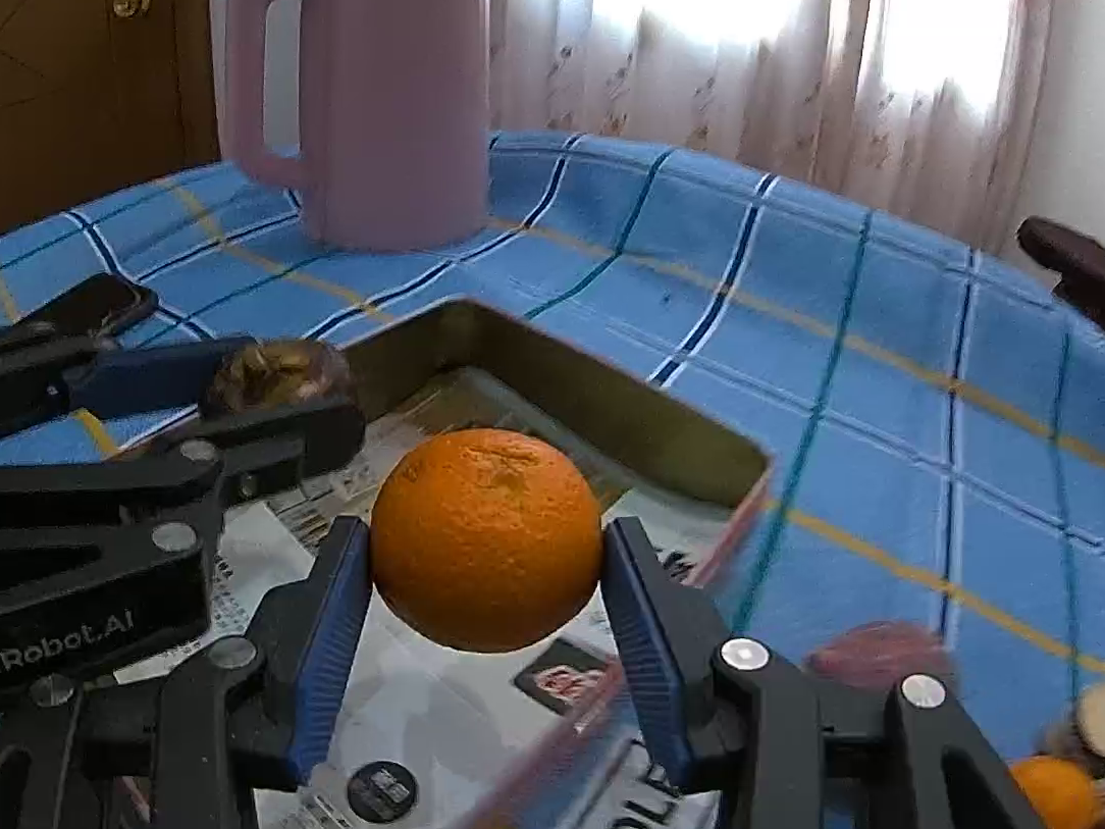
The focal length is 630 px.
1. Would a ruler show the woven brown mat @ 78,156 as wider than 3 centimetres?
The camera can't see the woven brown mat from here.
2. How wide should I open the fingers to get around the orange @ 486,534 (centimetres)?
It measures about 4.3 centimetres.
